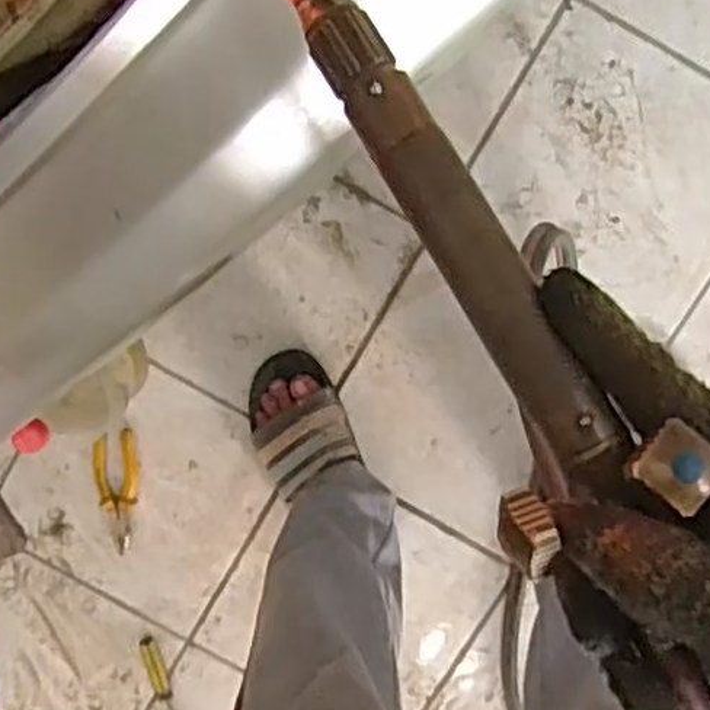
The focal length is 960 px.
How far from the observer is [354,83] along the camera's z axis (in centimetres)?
33.5

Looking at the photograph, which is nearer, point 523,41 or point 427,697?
point 523,41

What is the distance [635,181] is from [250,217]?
0.736m

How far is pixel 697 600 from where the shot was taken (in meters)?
0.275

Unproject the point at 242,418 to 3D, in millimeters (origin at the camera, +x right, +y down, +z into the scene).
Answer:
(-140, 78, 1195)

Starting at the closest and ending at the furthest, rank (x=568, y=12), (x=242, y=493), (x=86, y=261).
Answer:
(x=86, y=261), (x=568, y=12), (x=242, y=493)

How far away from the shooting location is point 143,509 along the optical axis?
48.12 inches

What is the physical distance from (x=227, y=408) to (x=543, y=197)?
1.505ft

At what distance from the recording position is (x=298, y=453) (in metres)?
1.142

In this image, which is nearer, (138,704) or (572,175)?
(572,175)

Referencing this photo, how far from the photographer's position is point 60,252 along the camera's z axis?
1.559ft

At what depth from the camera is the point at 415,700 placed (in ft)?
4.139

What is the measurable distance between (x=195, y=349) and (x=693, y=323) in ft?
1.961

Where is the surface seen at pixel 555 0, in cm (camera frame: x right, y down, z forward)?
(22.8, -40.4, 108.0)

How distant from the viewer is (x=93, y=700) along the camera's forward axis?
1306 mm

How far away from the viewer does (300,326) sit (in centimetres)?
116.8

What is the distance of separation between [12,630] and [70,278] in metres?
0.950

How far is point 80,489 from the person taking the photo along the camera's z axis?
1216 millimetres

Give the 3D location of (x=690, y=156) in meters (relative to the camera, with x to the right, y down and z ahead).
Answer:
(0.390, -0.231, 1.116)

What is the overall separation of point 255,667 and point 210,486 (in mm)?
366

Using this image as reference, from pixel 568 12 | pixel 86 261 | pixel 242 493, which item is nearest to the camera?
pixel 86 261

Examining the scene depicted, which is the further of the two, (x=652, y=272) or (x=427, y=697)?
(x=427, y=697)

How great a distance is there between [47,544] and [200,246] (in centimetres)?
85.9
